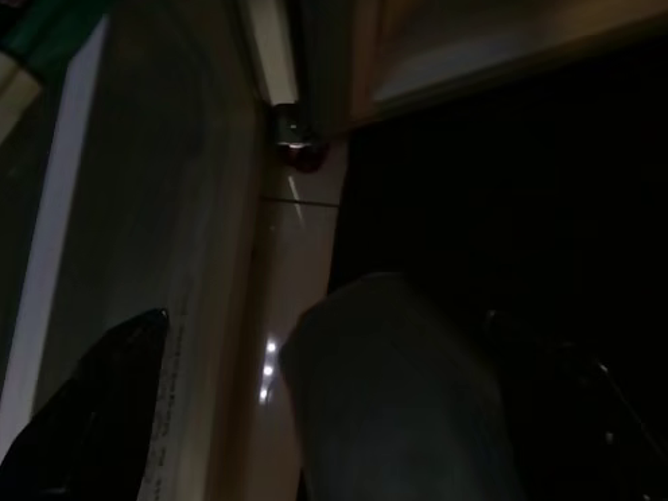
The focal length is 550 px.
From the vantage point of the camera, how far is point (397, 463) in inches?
4.38

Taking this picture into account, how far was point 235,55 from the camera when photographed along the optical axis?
349 millimetres

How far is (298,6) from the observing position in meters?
0.291

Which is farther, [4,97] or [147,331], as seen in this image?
[4,97]

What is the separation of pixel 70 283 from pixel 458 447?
0.454ft

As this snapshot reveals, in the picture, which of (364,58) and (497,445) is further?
(364,58)

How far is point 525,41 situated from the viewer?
1.475ft

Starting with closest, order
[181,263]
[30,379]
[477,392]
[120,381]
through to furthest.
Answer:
1. [120,381]
2. [477,392]
3. [30,379]
4. [181,263]

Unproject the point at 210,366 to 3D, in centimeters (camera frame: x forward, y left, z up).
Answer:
(38.8, 9.0, -8.4)

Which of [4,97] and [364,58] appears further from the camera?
[364,58]

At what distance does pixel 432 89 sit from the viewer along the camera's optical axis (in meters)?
0.449

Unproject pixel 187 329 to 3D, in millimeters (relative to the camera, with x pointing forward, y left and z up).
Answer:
(354, 97, -52)

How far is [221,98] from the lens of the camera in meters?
0.378

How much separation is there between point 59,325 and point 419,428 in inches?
4.90

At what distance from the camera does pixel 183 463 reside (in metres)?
0.354

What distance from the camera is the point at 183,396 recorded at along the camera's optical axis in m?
0.351

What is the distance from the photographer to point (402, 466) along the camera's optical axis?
4.33 inches

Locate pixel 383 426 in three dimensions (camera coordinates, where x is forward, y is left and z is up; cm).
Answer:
(12.1, -1.1, -3.9)

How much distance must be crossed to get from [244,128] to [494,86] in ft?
0.712

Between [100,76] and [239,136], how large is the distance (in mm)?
238

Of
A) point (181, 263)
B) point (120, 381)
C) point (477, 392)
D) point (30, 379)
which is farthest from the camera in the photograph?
point (181, 263)

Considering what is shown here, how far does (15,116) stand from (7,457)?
145 millimetres
